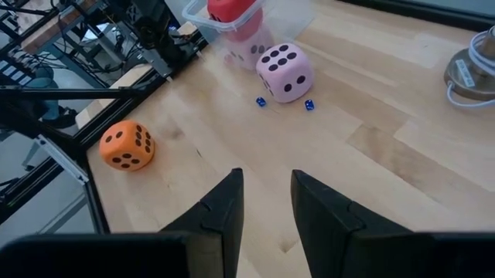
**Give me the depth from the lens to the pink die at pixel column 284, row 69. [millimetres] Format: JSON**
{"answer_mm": 429}

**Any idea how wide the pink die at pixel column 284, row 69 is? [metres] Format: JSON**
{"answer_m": 0.086}

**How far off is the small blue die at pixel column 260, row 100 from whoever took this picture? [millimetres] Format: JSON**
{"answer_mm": 502}

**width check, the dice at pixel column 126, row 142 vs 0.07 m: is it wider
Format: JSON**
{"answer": true}

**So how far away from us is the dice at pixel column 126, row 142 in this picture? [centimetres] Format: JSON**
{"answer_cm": 49.3}

